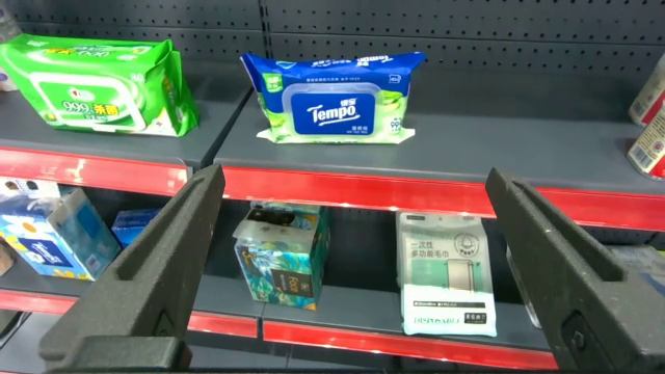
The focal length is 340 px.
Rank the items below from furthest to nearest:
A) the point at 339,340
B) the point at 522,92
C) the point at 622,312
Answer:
the point at 339,340
the point at 522,92
the point at 622,312

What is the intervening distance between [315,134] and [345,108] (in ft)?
0.167

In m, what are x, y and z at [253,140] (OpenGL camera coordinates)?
(-0.100, 0.066, -0.435)

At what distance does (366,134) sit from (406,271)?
1.138 feet

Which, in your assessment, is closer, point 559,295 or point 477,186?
point 559,295

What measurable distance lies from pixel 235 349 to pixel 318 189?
63.6 centimetres

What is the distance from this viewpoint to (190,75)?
23.08 inches

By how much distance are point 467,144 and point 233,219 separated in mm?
601

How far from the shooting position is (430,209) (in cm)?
38.8

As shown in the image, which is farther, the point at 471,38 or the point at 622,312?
the point at 471,38

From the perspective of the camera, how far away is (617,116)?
0.476 meters

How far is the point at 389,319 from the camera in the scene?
66.4cm

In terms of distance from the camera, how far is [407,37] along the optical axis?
1.860 feet

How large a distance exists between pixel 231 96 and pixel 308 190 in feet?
0.774

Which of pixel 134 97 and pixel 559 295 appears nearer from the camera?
pixel 559 295

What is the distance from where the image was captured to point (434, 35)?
0.560m

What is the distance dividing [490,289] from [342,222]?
1.138 feet

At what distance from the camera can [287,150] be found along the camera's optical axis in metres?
0.421

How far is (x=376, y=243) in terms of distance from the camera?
79.2 cm

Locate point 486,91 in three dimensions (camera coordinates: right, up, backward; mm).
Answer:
(242, 157, -530)

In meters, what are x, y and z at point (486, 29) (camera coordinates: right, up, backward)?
(0.250, 0.262, -0.545)

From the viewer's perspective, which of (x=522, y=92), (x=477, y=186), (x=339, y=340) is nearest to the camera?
(x=477, y=186)

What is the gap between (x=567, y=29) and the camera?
528 millimetres
